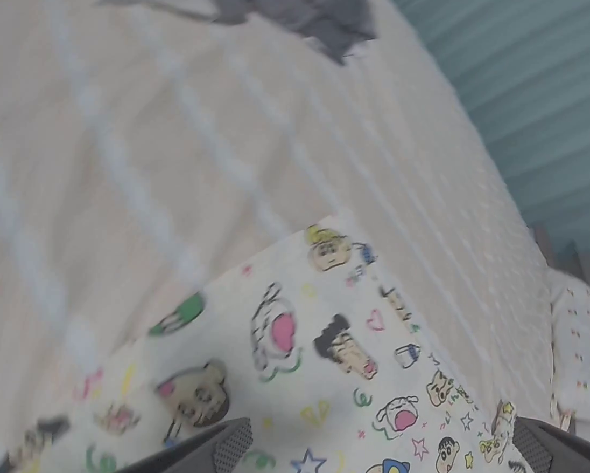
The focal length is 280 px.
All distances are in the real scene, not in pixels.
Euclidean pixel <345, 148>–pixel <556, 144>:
127.1 cm
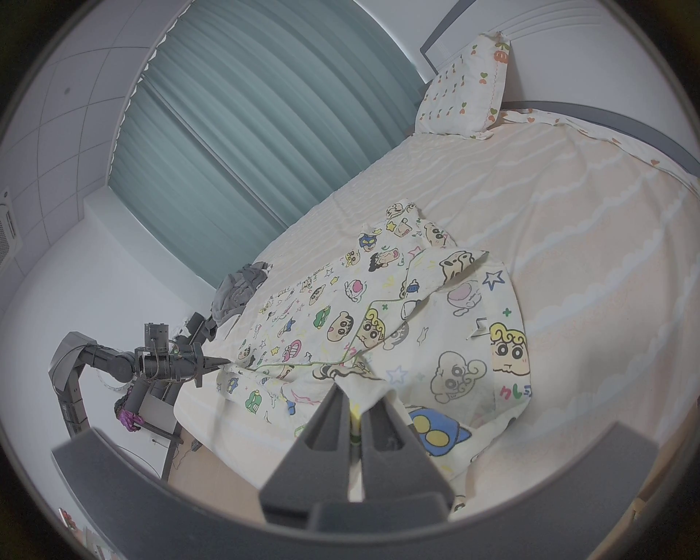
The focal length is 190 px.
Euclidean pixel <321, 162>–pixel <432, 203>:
135.0 cm
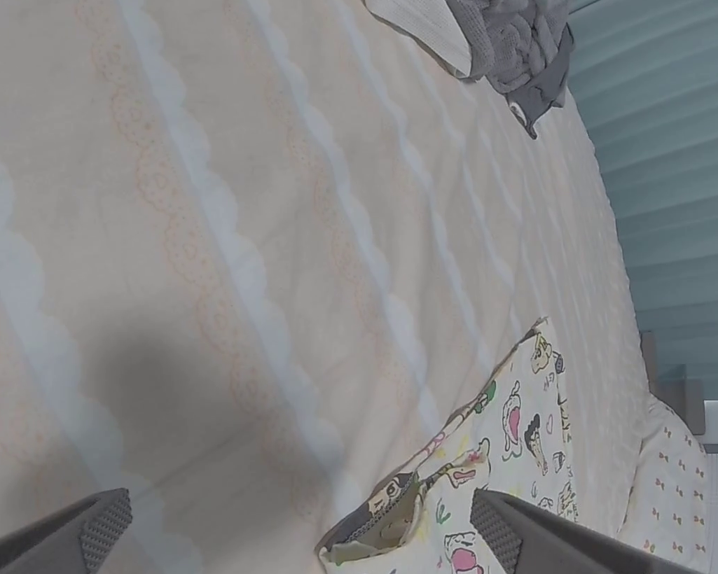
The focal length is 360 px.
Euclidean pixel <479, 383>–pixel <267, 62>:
24.4 cm
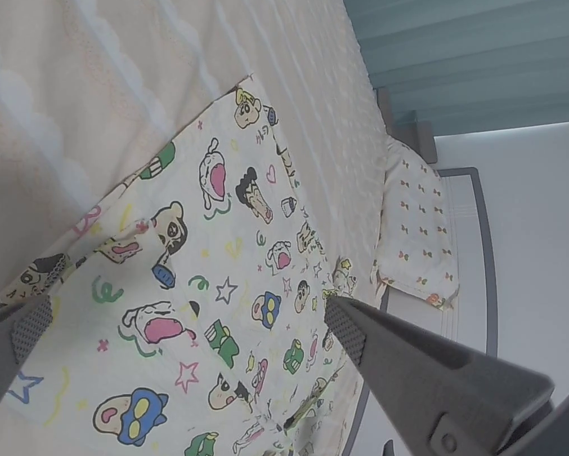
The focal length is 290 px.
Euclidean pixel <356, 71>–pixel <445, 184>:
86.8 cm
